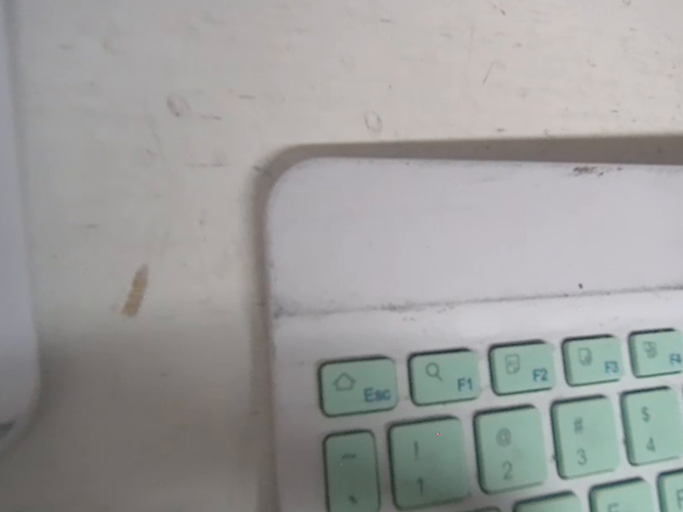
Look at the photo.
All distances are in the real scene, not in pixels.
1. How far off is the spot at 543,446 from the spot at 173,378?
66 mm.
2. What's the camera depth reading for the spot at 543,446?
94 mm.
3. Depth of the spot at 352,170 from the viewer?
102 mm.
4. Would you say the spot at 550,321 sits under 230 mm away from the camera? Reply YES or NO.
YES.
